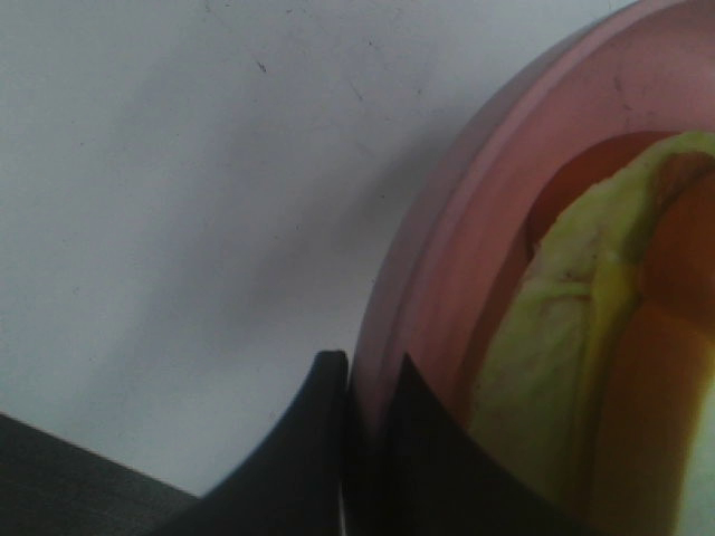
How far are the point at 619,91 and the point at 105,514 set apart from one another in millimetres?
236

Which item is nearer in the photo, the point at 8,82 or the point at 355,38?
the point at 8,82

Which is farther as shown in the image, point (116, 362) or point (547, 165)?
point (116, 362)

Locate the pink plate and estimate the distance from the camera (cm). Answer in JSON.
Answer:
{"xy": [447, 222], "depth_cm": 9.6}

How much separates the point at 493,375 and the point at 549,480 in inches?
0.98

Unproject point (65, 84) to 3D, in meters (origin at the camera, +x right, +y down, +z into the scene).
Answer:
(-0.104, -0.058, 0.201)

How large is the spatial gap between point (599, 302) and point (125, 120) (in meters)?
0.175

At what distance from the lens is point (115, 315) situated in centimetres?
21.6

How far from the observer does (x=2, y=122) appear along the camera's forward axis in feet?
0.640

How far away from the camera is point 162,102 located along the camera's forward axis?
21.5 centimetres

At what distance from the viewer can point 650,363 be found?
113mm

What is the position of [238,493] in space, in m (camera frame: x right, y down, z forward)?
(-0.014, 0.030, 0.068)

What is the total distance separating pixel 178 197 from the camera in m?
0.220

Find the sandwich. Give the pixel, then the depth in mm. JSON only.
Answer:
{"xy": [580, 325], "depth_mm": 122}

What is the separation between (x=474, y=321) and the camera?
0.426ft

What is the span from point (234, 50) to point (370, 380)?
169 millimetres

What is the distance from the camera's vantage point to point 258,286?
0.779 feet

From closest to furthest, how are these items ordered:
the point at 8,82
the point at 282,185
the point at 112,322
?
the point at 8,82 < the point at 112,322 < the point at 282,185

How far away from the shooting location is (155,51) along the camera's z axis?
0.696 feet
